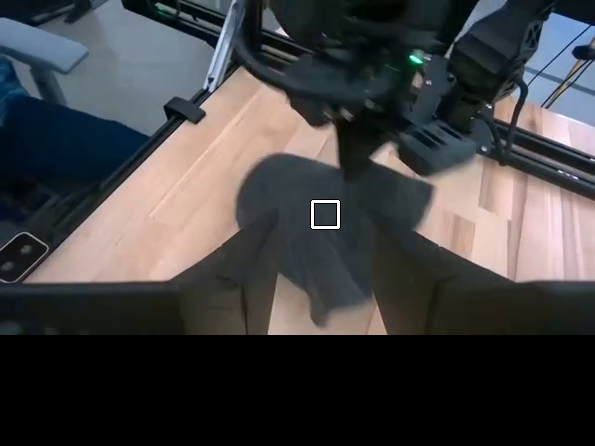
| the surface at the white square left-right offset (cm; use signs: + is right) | 2.5 |
